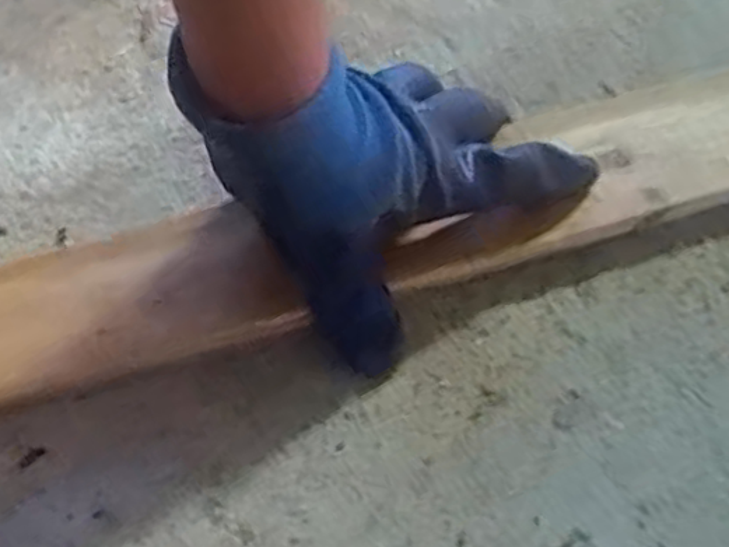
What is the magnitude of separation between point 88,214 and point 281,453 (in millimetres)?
143

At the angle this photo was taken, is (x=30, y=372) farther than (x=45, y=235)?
No

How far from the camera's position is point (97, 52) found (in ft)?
1.427

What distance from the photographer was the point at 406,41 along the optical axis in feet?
1.493

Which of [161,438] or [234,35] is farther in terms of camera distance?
[161,438]

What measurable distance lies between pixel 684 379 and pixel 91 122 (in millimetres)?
291

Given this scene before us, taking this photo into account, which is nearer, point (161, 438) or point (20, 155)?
point (161, 438)

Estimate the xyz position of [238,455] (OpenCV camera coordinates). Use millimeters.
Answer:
(-51, 73, 343)

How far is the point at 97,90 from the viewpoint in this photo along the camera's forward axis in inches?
16.50

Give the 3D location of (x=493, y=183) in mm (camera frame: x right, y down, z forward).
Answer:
(49, -35, 352)

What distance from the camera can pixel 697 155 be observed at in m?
0.406

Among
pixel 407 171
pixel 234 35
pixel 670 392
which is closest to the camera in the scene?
pixel 234 35

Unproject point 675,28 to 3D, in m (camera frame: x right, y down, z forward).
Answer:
(0.157, -0.126, 0.472)

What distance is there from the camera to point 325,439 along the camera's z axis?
0.349 meters

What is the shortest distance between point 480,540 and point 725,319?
14.7 centimetres

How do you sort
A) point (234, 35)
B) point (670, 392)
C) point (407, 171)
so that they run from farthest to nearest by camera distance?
point (670, 392) > point (407, 171) > point (234, 35)

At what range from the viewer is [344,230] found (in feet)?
0.982

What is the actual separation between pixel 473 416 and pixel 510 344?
0.037 metres

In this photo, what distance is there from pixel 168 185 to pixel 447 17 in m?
0.175

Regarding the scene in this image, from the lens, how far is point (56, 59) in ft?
1.401

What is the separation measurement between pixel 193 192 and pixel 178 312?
0.077m

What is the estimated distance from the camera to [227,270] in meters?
0.360

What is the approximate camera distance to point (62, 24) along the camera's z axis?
1.449ft
